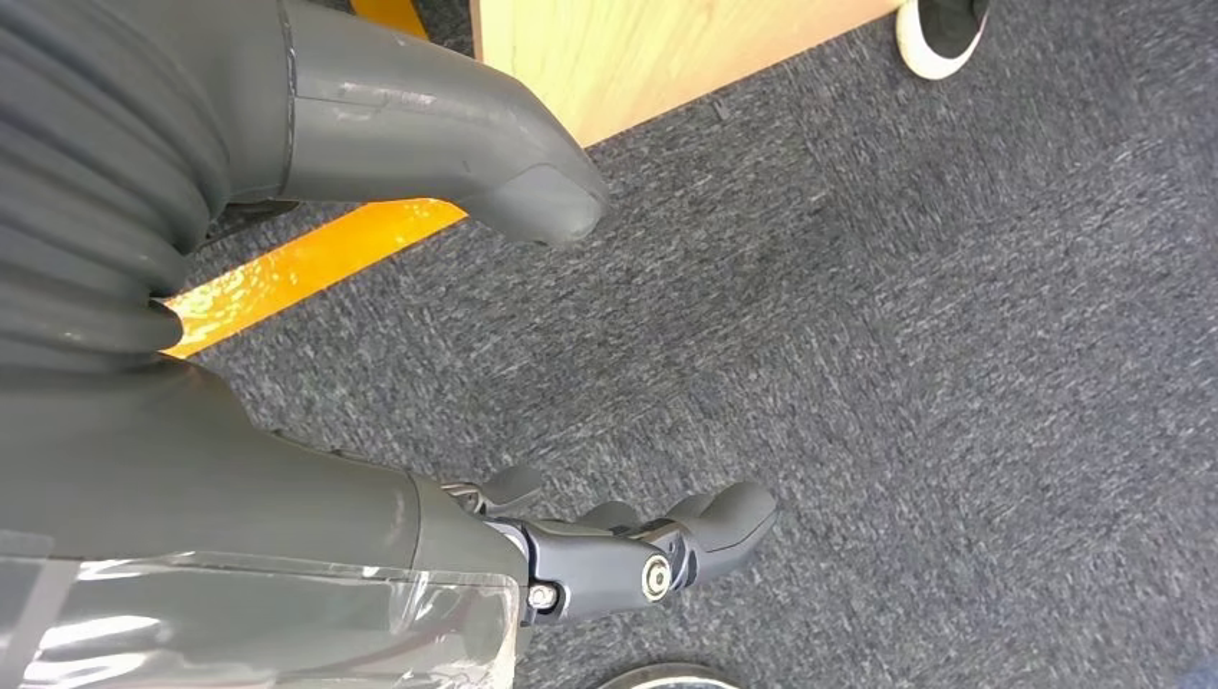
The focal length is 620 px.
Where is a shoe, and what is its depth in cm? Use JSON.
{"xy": [941, 29], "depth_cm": 77.2}
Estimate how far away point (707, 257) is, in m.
0.78
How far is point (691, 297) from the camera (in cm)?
77.4
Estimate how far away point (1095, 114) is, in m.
0.85
